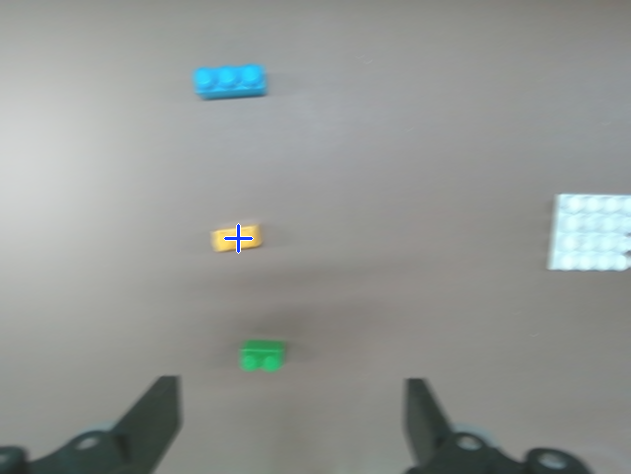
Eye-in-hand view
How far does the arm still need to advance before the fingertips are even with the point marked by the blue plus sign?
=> about 15.7 inches
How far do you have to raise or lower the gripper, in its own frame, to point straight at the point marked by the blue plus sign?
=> up 1.2 inches
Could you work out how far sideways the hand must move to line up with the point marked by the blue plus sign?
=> left 4.3 inches
